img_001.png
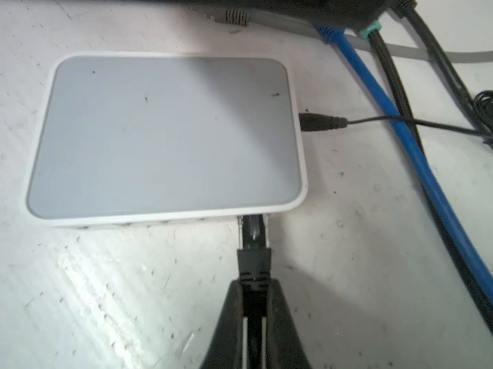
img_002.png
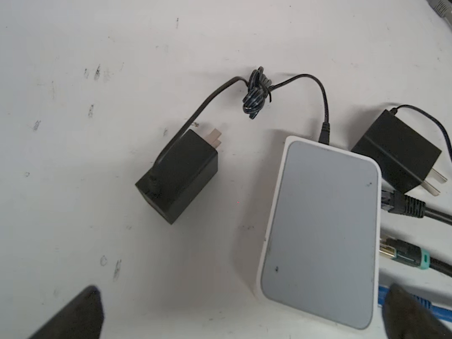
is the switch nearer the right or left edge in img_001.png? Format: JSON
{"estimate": "left"}
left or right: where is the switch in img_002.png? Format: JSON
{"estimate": "right"}
